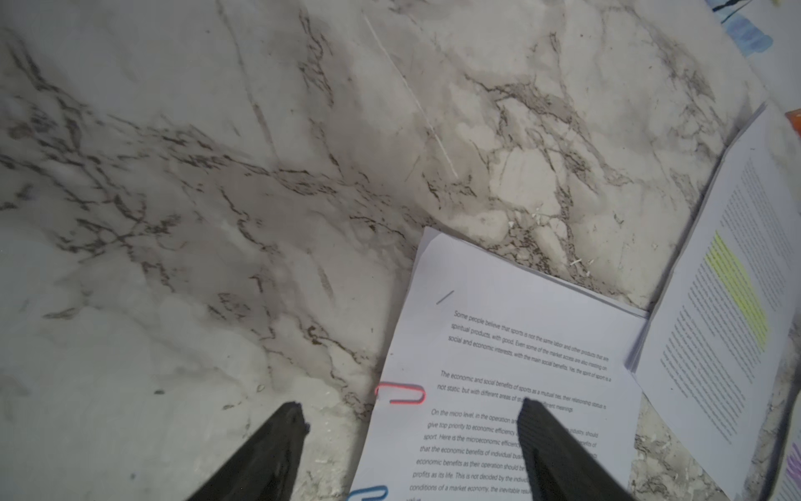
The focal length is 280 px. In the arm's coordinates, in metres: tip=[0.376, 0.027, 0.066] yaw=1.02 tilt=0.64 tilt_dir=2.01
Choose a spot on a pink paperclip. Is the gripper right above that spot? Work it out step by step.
Pink paperclip: pixel (393, 385)
Where the gripper would land: (367, 367)
Gap right in the image: about 0.012 m
Gap up in the image: about -0.009 m
Image right, in the arm's axes = (cos(yaw), sin(yaw)) = (cos(1.02), sin(1.02)) = (0.523, 0.852)
Image up, in the arm's axes = (-sin(yaw), cos(yaw)) = (-0.852, 0.523)
Move = gap right * image right + gap up * image up = 0.012 * (0.523, 0.852) + (-0.009) * (-0.852, 0.523) = (0.014, 0.006) m
Goal = tip + move = (0.376, 0.027) + (0.014, 0.006) = (0.390, 0.033) m
Length of the move = sqrt(0.014^2 + 0.006^2) = 0.015 m
Lined up (within 0.02 m)? 0.015 < 0.02, so yes
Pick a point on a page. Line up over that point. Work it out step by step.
Page: pixel (499, 338)
Where the gripper would land: (367, 367)
Gap right in the image: about 0.081 m
Gap up in the image: about 0.008 m
Image right, in the arm's axes = (cos(yaw), sin(yaw)) = (cos(1.02), sin(1.02)) = (0.523, 0.852)
Image up, in the arm's axes = (-sin(yaw), cos(yaw)) = (-0.852, 0.523)
Move = gap right * image right + gap up * image up = 0.081 * (0.523, 0.852) + 0.008 * (-0.852, 0.523) = (0.036, 0.073) m
Goal = tip + move = (0.376, 0.027) + (0.036, 0.073) = (0.412, 0.100) m
Length of the move = sqrt(0.036^2 + 0.073^2) = 0.081 m
Lined up before the move (within 0.02 m)? 0.081 >= 0.02, so no
